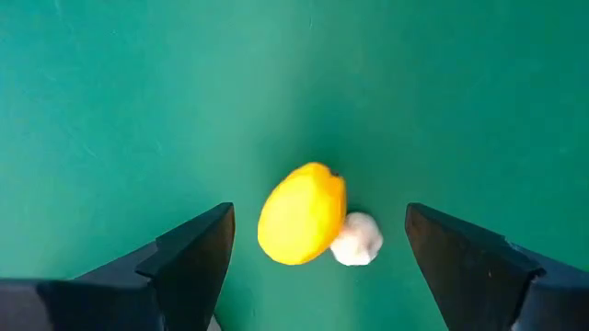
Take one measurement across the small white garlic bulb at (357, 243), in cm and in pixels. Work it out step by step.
Real size ~ 3.7 cm
Endpoints: (345, 265), (372, 217)
Size in the image = sqrt((372 - 345)**2 + (265 - 217)**2) = 55 px
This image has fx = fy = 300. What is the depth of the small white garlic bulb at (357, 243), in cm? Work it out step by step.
Distance from the camera = focal length * real size / size in the image = 300 * 3.7 / 55 = 20.2 cm
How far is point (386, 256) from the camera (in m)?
0.221
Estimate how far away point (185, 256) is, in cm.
6.8
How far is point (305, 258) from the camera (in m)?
0.186
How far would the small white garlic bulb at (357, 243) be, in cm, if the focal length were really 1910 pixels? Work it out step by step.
Distance from the camera = focal length * real size / size in the image = 1910 * 3.7 / 55 = 128.5 cm
